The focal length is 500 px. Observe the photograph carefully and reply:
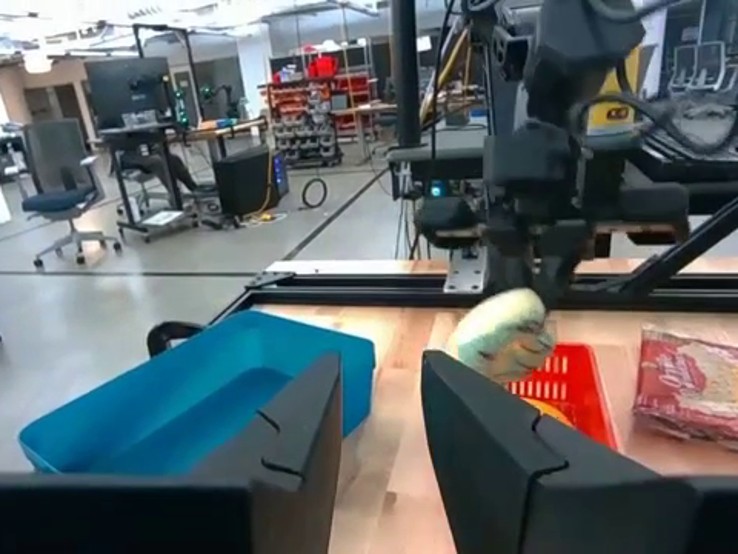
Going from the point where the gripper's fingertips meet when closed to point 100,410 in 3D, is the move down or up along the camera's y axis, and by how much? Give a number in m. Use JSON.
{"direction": "down", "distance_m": 0.098}

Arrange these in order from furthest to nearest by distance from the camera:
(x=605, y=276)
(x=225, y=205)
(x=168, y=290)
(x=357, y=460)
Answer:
(x=225, y=205) → (x=168, y=290) → (x=605, y=276) → (x=357, y=460)

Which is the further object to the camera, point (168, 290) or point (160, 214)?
point (160, 214)

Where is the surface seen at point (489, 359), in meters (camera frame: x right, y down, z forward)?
(0.079, 0.054, 0.332)

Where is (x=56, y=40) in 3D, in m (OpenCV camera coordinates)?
(-3.287, -2.481, 5.018)

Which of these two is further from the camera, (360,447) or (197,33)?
(197,33)

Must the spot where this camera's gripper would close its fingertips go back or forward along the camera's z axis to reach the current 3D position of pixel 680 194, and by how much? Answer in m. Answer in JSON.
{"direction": "forward", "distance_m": 0.219}

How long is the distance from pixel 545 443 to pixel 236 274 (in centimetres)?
334.1

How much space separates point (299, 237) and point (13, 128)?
381.9 centimetres

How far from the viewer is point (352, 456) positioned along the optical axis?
0.422 metres

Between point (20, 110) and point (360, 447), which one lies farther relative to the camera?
point (20, 110)

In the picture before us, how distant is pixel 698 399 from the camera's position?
16.61 inches

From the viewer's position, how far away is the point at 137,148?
4.532 m

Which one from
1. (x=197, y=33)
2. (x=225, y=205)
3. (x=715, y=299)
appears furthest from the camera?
(x=197, y=33)

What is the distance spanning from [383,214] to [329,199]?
86.3 centimetres

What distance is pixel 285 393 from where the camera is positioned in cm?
8.2

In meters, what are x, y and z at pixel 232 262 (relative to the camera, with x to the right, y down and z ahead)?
(-0.977, -0.104, 3.517)

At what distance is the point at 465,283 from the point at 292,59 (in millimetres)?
5256

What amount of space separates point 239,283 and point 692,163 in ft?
8.722

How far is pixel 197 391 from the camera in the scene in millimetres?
507

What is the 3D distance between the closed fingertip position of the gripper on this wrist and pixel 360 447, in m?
0.346

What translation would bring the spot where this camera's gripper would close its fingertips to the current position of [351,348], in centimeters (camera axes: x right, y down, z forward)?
(-2.1, 4.8, 36.3)

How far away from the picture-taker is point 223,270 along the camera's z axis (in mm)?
3400

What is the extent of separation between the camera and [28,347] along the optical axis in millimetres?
2621

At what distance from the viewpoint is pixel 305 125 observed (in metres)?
5.538

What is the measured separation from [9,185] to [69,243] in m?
2.012

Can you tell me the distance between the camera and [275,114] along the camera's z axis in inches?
214.96
